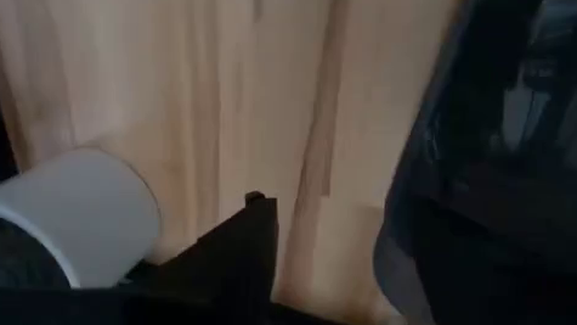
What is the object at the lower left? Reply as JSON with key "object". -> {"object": "white cylindrical pot or cup"}
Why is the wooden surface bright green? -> The wooden surface isn't green; it's a pale, light-brown colour.
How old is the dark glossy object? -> I can't tell its age from the photo.
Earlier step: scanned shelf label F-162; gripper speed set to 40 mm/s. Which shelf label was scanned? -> F-162
More than 40 cm between the camera and the spot at <73, 33>? True or false? -> False.
Tell me: the spot at <97, 178> or the point at <532, 157>, which is nearer the camera? -> The point at <532, 157>.
